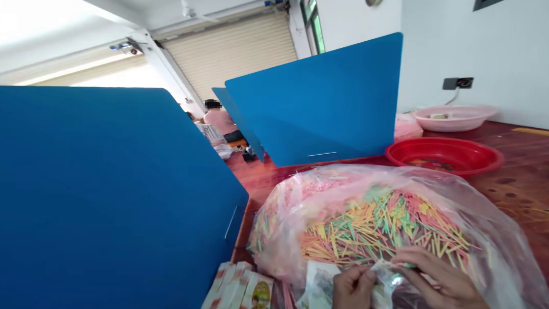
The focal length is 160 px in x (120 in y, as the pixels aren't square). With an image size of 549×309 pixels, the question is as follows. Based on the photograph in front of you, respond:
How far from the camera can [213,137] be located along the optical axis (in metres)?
1.424

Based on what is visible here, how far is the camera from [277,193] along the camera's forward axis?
1.948ft

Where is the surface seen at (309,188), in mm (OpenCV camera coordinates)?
(120, 157, 547)

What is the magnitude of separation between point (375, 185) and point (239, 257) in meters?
0.500

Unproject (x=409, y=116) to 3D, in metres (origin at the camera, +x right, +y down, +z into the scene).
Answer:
(0.803, -0.297, 0.860)

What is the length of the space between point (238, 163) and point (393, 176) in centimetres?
98.9

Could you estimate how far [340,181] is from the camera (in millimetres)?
550

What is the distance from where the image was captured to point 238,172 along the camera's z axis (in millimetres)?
1072

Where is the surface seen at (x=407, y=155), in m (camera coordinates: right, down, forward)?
(0.588, 0.006, 0.653)

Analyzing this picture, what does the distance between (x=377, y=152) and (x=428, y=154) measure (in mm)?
196

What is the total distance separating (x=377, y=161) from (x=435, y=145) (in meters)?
0.242

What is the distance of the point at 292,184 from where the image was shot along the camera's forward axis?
60.5cm

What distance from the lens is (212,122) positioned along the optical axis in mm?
2266

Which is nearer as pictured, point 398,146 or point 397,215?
point 397,215

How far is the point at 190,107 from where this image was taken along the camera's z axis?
525.5cm

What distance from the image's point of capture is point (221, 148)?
1.287 metres

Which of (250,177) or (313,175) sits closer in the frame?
(313,175)

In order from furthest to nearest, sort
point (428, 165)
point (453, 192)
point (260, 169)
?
1. point (260, 169)
2. point (428, 165)
3. point (453, 192)

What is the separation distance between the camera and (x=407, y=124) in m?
0.775

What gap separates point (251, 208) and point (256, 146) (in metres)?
0.467

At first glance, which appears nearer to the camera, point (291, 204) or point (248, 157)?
point (291, 204)

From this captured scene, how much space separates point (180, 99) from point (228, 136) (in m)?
3.501

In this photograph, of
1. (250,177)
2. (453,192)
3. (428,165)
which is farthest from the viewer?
(250,177)
